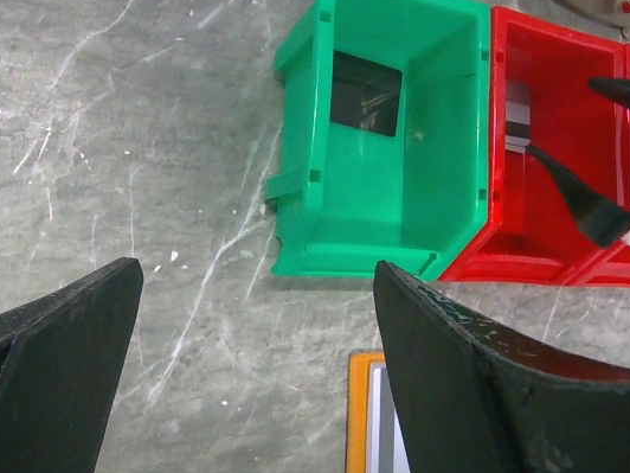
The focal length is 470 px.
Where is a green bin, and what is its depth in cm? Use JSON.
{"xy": [383, 179], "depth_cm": 34.9}
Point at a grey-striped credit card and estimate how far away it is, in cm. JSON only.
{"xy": [387, 470], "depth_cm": 32.9}
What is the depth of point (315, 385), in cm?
32.4
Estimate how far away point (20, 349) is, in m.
0.079
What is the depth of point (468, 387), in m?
0.076
